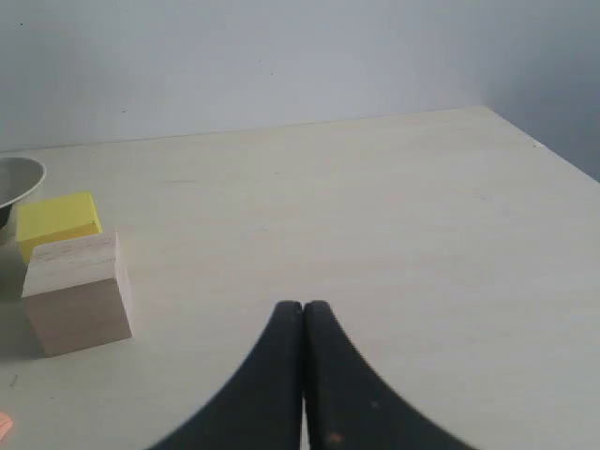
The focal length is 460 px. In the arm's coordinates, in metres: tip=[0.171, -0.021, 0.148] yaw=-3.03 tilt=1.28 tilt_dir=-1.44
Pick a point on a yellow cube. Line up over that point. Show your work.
Yellow cube: pixel (63, 217)
Where the gripper would land: below the image
Error right in the image ≈ -0.201 m
Error up in the image ≈ 0.230 m
Image right, in the arm's axes = (cos(yaw), sin(yaw)) = (cos(-3.03), sin(-3.03)) = (-0.994, -0.111)
Image up, in the arm's axes = (-sin(yaw), cos(yaw)) = (0.111, -0.994)
Move = error right × image right + error up × image up = -0.201 × (-0.994, -0.111) + 0.230 × (0.111, -0.994) = (0.225, -0.206) m
New position = tip + move = (0.171, -0.021) + (0.225, -0.206) = (0.396, -0.227) m
Distance to move = √(0.225² + (-0.206)²) = 0.305 m
Lined up before the move (within 0.02 m)? 0.305 ≥ 0.02, so no
